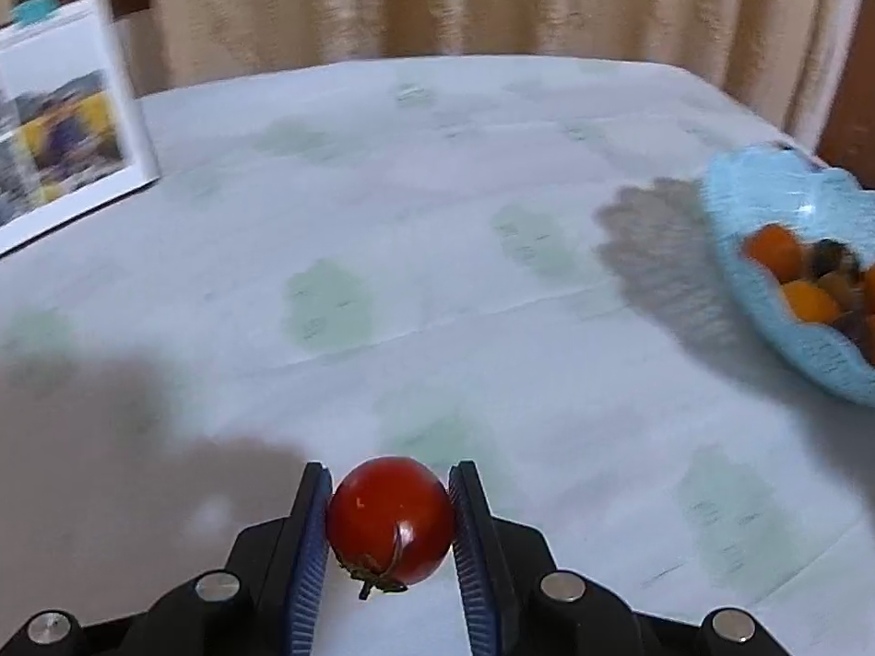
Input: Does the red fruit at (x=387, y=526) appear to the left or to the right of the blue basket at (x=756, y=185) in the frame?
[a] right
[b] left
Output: [b]
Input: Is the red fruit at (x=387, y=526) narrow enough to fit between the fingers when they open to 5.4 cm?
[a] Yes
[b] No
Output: [a]
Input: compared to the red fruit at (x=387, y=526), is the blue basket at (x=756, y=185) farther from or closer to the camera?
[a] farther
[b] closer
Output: [a]
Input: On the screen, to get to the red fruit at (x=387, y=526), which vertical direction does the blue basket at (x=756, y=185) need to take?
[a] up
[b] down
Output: [b]
